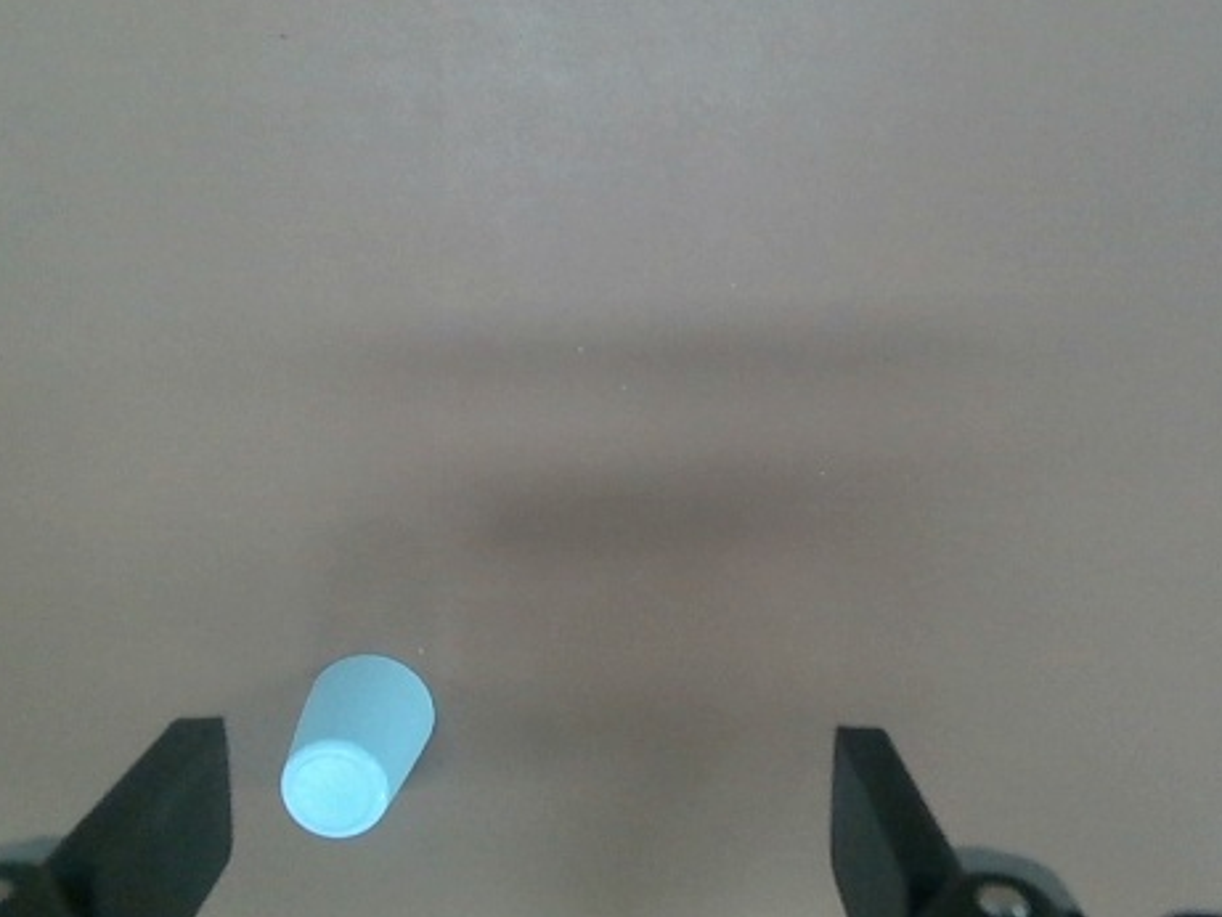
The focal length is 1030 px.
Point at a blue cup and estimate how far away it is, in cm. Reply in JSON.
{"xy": [359, 748], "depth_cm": 53.0}
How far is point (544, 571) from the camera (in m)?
0.595
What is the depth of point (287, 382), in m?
0.573
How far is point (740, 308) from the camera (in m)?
0.564
